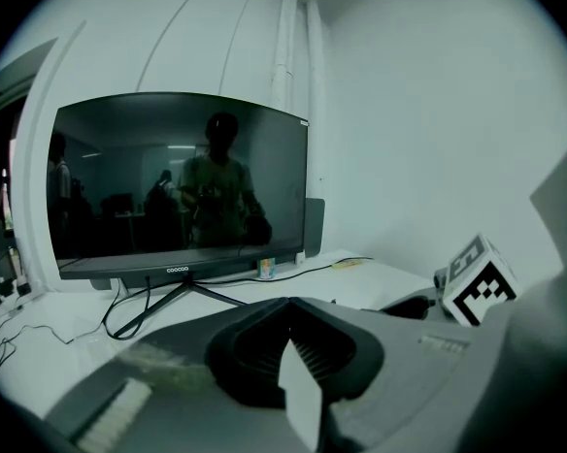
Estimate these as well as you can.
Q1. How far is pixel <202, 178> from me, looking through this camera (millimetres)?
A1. 246 mm

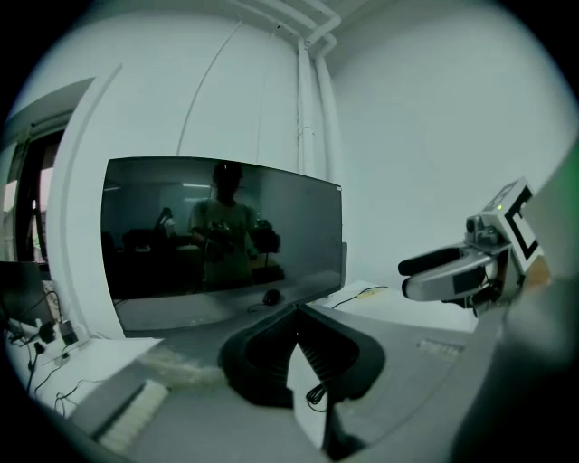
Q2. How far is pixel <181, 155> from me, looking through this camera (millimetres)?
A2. 348 mm

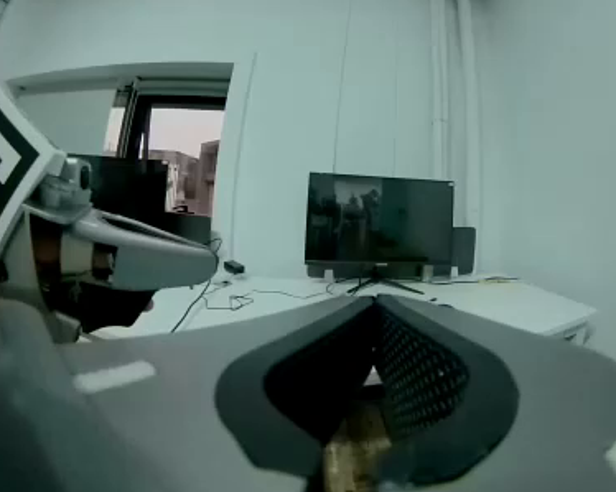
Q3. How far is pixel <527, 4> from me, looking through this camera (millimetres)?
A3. 523 mm

